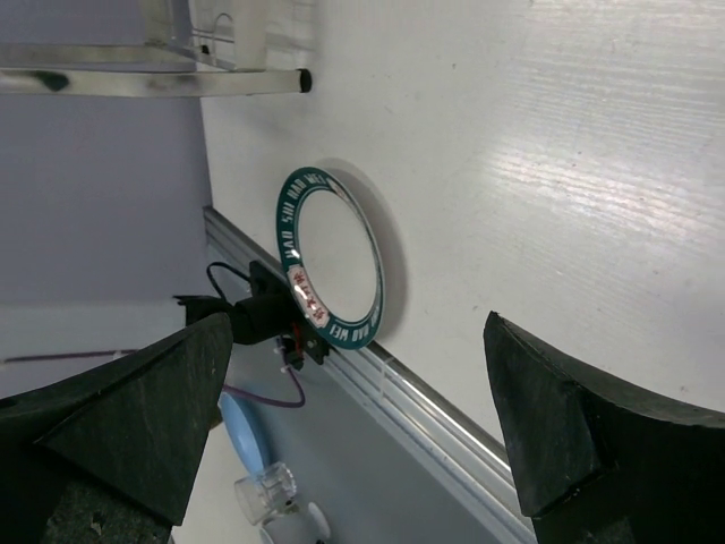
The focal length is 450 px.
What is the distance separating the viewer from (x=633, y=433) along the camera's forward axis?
0.063 m

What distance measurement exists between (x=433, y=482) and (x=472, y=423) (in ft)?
0.374

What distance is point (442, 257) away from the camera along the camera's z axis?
36.7 centimetres

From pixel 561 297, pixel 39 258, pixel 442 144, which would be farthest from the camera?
pixel 39 258

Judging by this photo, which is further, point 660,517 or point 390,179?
point 390,179

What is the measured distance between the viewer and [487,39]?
28.1cm

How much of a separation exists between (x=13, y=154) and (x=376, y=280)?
0.546 metres

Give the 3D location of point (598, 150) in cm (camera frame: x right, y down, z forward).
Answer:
(12.7, -6.7, 24.7)

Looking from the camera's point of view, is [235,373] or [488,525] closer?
[488,525]

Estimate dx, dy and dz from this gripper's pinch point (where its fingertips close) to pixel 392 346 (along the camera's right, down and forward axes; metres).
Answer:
(0.027, 0.060, 0.310)

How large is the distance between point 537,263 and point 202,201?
65.1 cm

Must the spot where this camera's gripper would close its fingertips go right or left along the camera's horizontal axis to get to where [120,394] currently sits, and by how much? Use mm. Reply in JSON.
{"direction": "left", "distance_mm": 44}

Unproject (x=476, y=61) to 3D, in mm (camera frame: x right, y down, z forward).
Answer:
(69, -138, 292)

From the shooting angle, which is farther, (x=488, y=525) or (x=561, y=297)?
(x=488, y=525)

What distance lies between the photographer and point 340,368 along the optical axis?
559 millimetres

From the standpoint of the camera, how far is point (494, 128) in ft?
0.966

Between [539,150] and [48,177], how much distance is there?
0.677 meters

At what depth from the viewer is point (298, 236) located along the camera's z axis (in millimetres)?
534

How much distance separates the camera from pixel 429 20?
31.2cm

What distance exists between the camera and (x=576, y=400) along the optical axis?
0.267ft

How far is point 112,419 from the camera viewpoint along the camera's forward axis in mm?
84

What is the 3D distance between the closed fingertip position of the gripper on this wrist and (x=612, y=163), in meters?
0.183

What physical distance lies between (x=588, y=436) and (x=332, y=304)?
1.479ft

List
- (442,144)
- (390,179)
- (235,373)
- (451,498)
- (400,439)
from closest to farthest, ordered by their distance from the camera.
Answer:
(442,144)
(390,179)
(451,498)
(400,439)
(235,373)

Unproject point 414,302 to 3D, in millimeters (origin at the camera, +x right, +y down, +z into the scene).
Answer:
(39, 29, 411)

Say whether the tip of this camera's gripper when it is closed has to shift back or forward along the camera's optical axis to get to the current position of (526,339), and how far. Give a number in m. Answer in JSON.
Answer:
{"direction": "back", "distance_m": 0.032}

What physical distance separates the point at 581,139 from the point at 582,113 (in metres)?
0.014
